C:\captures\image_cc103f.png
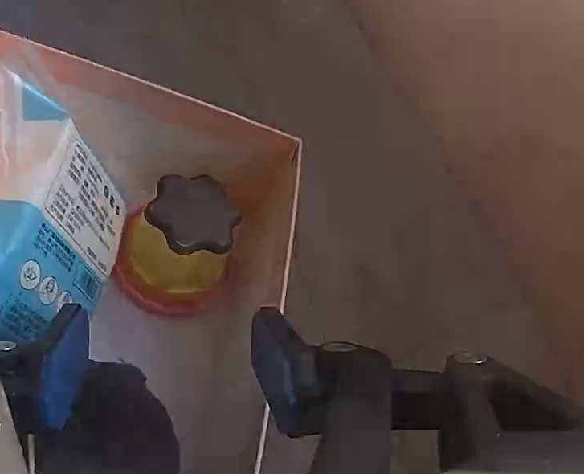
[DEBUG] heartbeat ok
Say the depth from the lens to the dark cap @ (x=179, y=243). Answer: 22.8 cm
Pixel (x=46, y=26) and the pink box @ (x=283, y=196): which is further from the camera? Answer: Pixel (x=46, y=26)
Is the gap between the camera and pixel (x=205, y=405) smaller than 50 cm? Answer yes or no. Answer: Yes
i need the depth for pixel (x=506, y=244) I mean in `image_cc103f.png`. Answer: 33.3 cm
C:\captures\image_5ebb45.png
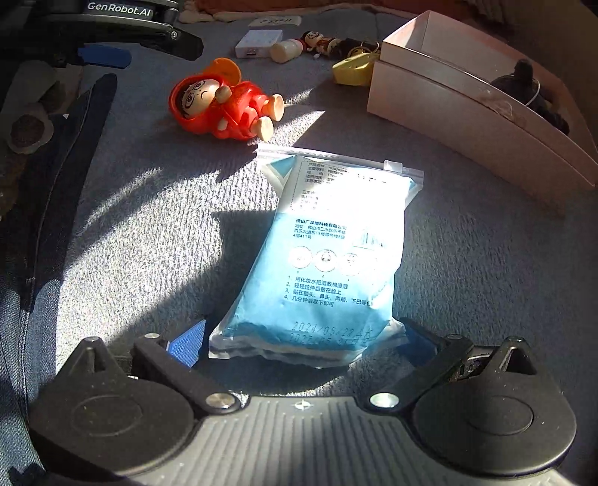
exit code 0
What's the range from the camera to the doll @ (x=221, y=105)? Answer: 17.3 cm
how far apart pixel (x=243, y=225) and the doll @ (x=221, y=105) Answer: 9.0 cm
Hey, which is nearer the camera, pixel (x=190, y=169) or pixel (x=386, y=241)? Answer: Pixel (x=386, y=241)
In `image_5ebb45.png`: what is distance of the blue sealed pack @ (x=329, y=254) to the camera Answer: 11.9 cm
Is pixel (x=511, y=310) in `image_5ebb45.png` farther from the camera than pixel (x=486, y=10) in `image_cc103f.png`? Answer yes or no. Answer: No
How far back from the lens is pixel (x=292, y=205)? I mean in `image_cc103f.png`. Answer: 23.4 cm
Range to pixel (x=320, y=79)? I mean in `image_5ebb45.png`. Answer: 25.2 cm
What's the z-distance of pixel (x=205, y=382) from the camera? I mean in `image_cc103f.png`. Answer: 24.3 cm
